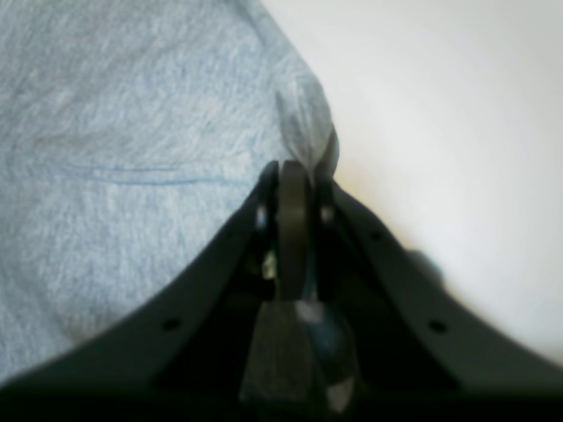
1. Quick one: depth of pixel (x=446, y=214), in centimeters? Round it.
10
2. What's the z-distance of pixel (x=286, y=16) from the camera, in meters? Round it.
0.12
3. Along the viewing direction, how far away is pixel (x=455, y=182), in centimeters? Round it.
10
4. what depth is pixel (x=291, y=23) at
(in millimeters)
119
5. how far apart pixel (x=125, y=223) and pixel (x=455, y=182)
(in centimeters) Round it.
12
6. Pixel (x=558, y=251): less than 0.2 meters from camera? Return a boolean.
true
